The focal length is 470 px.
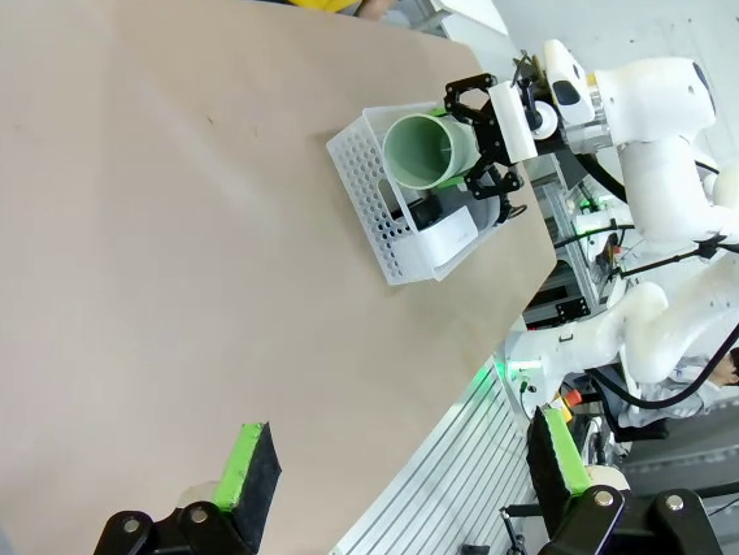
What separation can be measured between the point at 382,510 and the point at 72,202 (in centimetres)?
60.0

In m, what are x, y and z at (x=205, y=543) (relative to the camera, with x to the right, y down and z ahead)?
(-0.034, 0.055, 0.082)

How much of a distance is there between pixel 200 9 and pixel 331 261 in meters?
0.33

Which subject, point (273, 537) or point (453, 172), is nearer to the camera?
point (273, 537)

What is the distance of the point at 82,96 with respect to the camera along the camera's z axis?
32.9cm

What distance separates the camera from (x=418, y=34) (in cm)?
87.0

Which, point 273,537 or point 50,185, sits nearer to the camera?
point 50,185

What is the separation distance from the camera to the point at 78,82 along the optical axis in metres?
0.33

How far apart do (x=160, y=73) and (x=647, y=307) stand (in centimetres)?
93.7

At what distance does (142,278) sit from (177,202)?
7.9 cm

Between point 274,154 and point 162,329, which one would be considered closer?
point 162,329

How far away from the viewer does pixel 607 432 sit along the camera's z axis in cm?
125.2

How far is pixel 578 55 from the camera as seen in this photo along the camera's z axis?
2.75 metres

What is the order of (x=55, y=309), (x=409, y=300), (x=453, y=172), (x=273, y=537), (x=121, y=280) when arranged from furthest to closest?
(x=409, y=300), (x=453, y=172), (x=273, y=537), (x=121, y=280), (x=55, y=309)

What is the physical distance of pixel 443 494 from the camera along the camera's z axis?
2.598ft

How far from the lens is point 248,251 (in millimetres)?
435

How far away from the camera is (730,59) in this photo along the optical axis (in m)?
2.15

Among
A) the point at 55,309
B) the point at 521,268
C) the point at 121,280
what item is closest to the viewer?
the point at 55,309

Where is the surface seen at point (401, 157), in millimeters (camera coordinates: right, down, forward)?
(39, -143, 552)

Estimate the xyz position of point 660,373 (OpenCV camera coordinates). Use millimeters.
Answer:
(594, 193, 822)

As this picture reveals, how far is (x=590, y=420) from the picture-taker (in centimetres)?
122.3

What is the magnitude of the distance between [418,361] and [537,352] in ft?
1.76

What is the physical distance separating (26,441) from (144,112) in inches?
11.49
